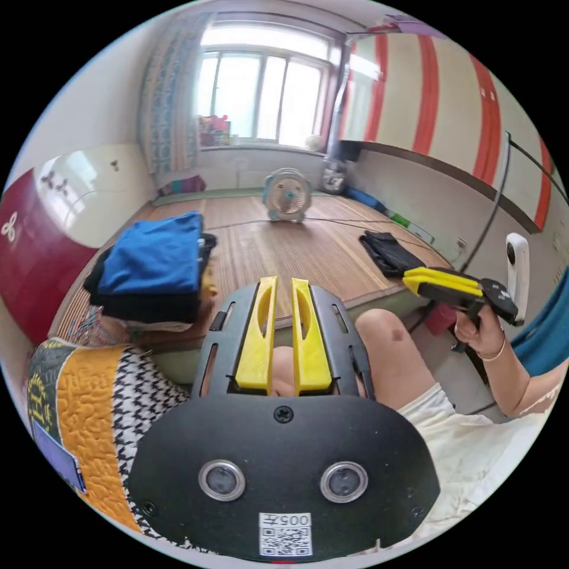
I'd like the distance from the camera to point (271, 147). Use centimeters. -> Around 158 cm.
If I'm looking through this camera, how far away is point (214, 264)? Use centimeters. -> 69 cm from the camera.
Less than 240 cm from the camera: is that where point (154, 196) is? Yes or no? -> Yes.
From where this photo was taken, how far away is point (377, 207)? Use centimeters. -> Looks like 164 cm.
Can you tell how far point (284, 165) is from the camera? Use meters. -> It's roughly 1.76 m from the lens.
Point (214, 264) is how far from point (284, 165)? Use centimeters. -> 180 cm
